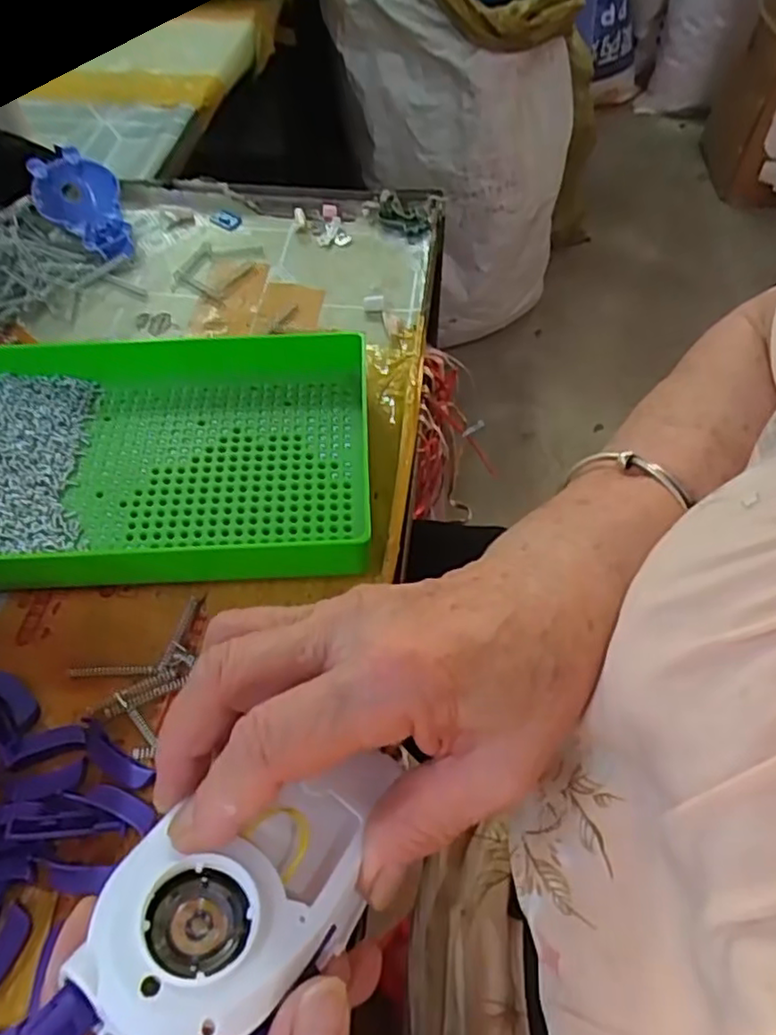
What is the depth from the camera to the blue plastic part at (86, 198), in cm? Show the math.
Edge pixels: (26, 164), (134, 244)
Actual size across the line of sight ≈ 9.7 cm
Size in the image = √((134 - 26)² + (244 - 164)²) = 134 px
Focal length ≈ 680 px
Distance = focal length · actual size / size in the image = 680 · 9.7 / 134 = 49.2 cm
